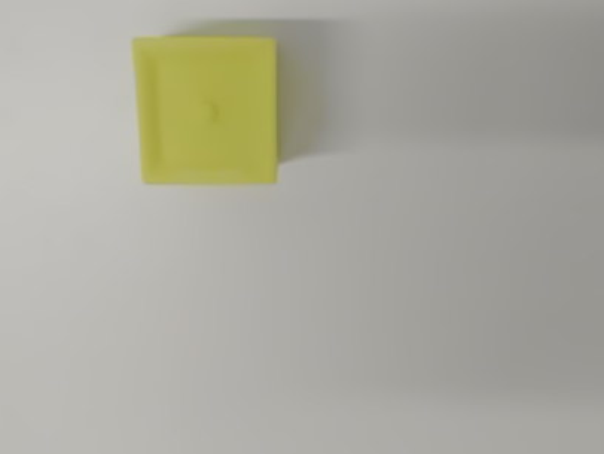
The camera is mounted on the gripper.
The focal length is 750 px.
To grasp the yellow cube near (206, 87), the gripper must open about 52mm.
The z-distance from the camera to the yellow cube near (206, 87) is 288mm.
